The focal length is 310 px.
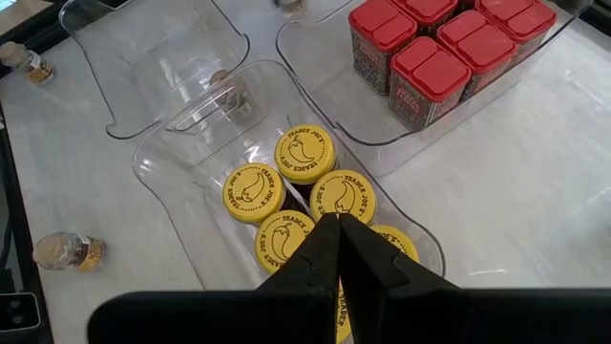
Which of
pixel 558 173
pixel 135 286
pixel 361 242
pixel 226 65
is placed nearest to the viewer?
pixel 361 242

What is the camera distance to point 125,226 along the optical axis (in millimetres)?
384

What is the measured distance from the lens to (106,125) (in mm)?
449

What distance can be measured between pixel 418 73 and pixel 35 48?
630 millimetres

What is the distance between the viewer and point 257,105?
1.361 feet

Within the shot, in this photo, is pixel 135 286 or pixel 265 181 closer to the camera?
pixel 265 181

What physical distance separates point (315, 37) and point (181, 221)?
305mm

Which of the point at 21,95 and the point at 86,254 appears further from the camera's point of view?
the point at 21,95

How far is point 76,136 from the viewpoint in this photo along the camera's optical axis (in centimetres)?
45.3

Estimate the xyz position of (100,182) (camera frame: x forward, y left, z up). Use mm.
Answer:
(415, 285, -13)

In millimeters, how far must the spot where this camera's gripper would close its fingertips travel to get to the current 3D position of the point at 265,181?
150

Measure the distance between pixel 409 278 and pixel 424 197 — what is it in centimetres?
29.0

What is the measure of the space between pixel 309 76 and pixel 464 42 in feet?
0.64

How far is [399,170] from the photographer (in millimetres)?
349

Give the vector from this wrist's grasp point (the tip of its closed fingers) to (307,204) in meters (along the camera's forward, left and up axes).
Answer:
(0.153, 0.013, -0.009)

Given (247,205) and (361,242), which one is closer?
(361,242)

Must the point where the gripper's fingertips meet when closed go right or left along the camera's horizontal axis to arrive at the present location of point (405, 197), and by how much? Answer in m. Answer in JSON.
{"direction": "right", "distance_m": 0.092}

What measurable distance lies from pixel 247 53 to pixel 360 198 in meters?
0.32

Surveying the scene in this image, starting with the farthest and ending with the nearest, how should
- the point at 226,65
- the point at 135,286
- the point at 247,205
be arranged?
the point at 226,65
the point at 135,286
the point at 247,205

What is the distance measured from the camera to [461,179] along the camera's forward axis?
33.4cm

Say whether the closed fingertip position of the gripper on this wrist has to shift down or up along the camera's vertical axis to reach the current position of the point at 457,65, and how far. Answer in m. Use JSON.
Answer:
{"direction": "up", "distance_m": 0.116}

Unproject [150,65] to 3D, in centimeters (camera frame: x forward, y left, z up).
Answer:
(47.9, 25.0, 16.6)

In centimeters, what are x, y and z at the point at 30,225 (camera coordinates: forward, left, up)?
(41.1, 37.7, -7.0)

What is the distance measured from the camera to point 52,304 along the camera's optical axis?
1.198 feet

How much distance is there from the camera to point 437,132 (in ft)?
1.16

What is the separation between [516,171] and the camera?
0.33 metres

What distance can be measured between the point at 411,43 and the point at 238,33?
28.2 cm
